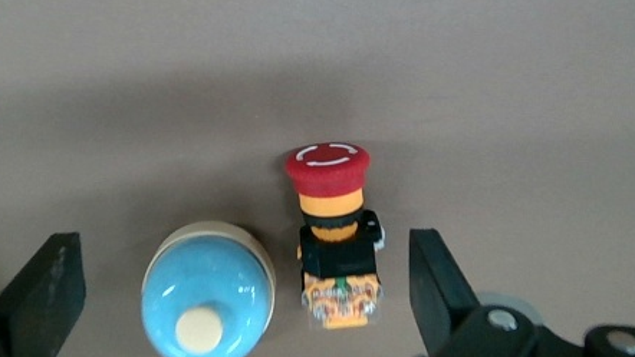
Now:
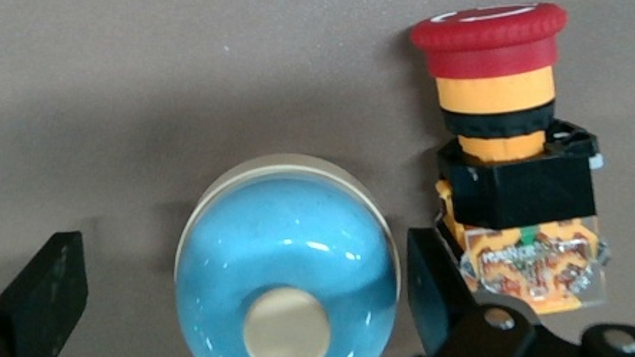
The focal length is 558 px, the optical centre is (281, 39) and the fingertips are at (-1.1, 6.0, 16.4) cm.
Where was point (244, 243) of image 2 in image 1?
[183, 276]
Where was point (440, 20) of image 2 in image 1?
[302, 158]
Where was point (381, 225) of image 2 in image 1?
[259, 271]
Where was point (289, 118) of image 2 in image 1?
[216, 199]
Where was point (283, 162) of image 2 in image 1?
[210, 229]
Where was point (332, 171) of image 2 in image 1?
[238, 235]
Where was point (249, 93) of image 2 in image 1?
[194, 185]
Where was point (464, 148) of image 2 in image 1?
[311, 230]
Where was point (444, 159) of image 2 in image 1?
[301, 235]
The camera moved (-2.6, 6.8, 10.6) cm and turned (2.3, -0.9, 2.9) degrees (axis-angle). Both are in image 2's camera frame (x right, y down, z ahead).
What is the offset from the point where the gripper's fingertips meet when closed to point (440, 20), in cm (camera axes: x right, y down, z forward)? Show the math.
Match in image 1: (302, 158)
Lens distortion: small
Without the rotation = (302, 158) rotated by (-2.3, 0.9, -2.9) degrees = (318, 180)
Disparity in y = 180 - 20 = 160 px
Pixels from centre = 180 - 39 = 141 px
Depth = (focal length * move down - pixels from centre * move ahead) / disparity = (558 * 6.8 - 141 * 10.6) / 160 = (3794.4 - 1494.6) / 160 = 2299.8 / 160 = 14.4 cm
Right of the camera = (x - centre x) * depth / focal length = (440 - 281) * 14.4 / 558 = 4.1 cm
Down from the camera = (y - centre y) * depth / focal length = (20 - 39) * 14.4 / 558 = -0.5 cm
From the fingertips = (right, down, depth) - fingertips = (4.1, -0.5, 14.4) - (-1.1, 6.0, 16.4) = (5.2, -6.5, -2.0) cm
Would the fingertips close on that exact spot? no
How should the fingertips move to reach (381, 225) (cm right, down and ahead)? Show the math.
Match in image 1: (259, 271)
Lens distortion: small
Without the rotation = (259, 271) rotated by (-2.3, 0.9, -2.9) degrees = (280, 298)
Disparity in x = 280 - 381 = -101 px
Pixels from centre = 280 - 281 = -1 px
Depth = (focal length * move right - pixels from centre * move ahead) / disparity = (558 * (-2.6) - (-1) * 10.6) / (-101) = (-1450.8 - (-10.6)) / (-101) = -1440.2 / (-101) = 14.3 cm
Right of the camera = (x - centre x) * depth / focal length = (381 - 281) * 14.3 / 558 = 2.6 cm
Down from the camera = (y - centre y) * depth / focal length = (225 - 39) * 14.3 / 558 = 4.8 cm
From the fingertips = (right, down, depth) - fingertips = (2.6, 4.8, 14.3) - (-1.1, 6.0, 16.4) = (3.7, -1.2, -2.1) cm
Would the fingertips close on that exact spot? maybe
